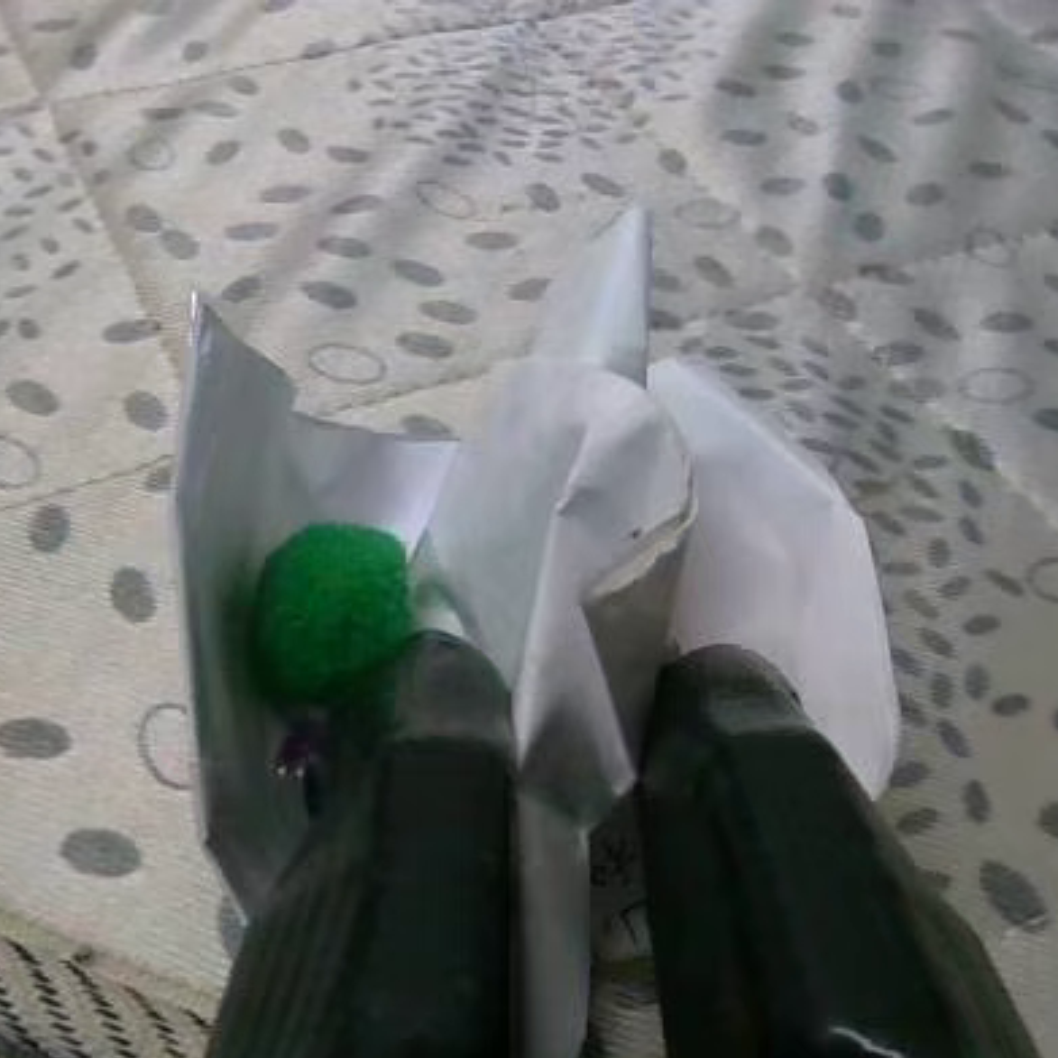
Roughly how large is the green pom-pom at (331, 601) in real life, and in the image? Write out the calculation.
Actual size ≈ 1.8 cm
Endpoints: (331, 526), (331, 702)
Size in pixels = 702 - 526 = 176 px
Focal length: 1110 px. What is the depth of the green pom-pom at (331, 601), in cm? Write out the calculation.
Distance from the camera = focal length · actual size / size in pixels = 1110 · 1.8 / 176 = 11.4 cm
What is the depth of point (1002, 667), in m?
0.139
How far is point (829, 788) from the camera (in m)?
0.072
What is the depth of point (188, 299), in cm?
17.8
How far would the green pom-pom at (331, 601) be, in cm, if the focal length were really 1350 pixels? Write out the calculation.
Distance from the camera = focal length · actual size / size in pixels = 1350 · 1.8 / 176 = 13.8 cm
